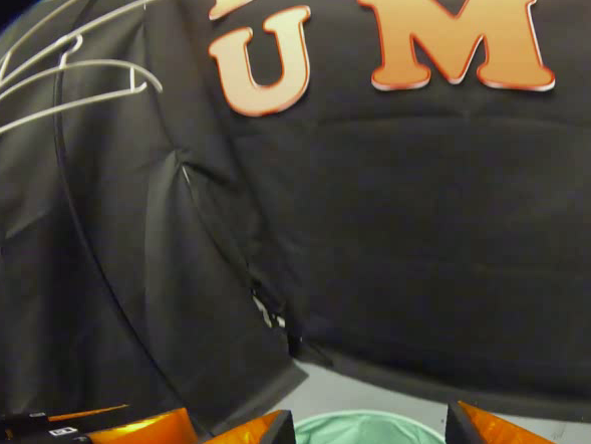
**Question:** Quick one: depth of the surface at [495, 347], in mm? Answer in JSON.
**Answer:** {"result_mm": 581}

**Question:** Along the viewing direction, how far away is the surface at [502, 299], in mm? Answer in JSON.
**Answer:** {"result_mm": 552}

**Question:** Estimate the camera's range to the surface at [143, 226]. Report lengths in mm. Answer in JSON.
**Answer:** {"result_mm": 840}

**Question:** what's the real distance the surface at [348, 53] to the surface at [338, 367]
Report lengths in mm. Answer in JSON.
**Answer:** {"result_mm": 938}

